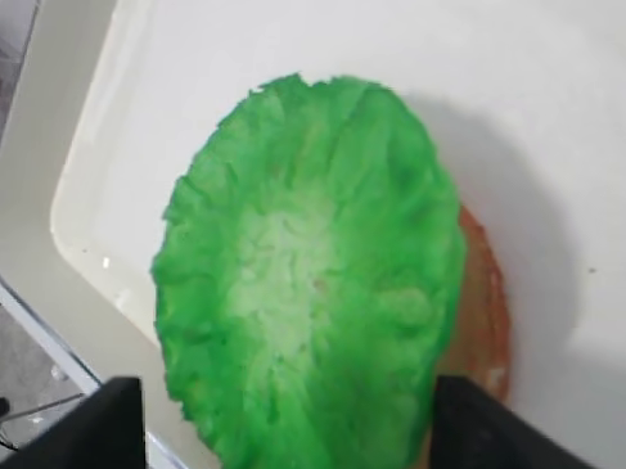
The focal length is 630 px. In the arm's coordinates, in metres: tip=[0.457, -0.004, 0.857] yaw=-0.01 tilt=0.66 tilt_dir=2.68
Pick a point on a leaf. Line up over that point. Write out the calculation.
Leaf: pixel (305, 296)
Where the gripper would land: (310, 406)
Gap right in the picture ≈ -0.002 m
Gap up in the picture ≈ 0.023 m
Picture right, in the arm's axes = (cos(yaw), sin(yaw)) = (cos(-0.01), sin(-0.01)) = (1.000, -0.010)
Picture up, in the arm's axes = (-sin(yaw), cos(yaw)) = (0.010, 1.000)
Move = gap right × picture right + gap up × picture up = -0.002 × (1.000, -0.010) + 0.023 × (0.010, 1.000) = (-0.002, 0.023) m
Goal = tip + move = (0.457, -0.004) + (-0.002, 0.023) = (0.455, 0.019) m
Distance to move = √((-0.002)² + 0.023²) = 0.023 m
Already lined up (within 0.02 m)? 0.023 ≥ 0.02, so no
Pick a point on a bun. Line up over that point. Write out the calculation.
Bun: pixel (491, 323)
Where the gripper would land: (310, 406)
Gap right in the picture ≈ 0.022 m
Gap up in the picture ≈ 0.013 m
Picture right, in the arm's axes = (cos(yaw), sin(yaw)) = (cos(-0.01), sin(-0.01)) = (1.000, -0.010)
Picture up, in the arm's axes = (-sin(yaw), cos(yaw)) = (0.010, 1.000)
Move = gap right × picture right + gap up × picture up = 0.022 × (1.000, -0.010) + 0.013 × (0.010, 1.000) = (0.022, 0.013) m
Goal = tip + move = (0.457, -0.004) + (0.022, 0.013) = (0.479, 0.009) m
Distance to move = √(0.022² + 0.013²) = 0.026 m
Already lined up (within 0.02 m)? 0.026 ≥ 0.02, so no
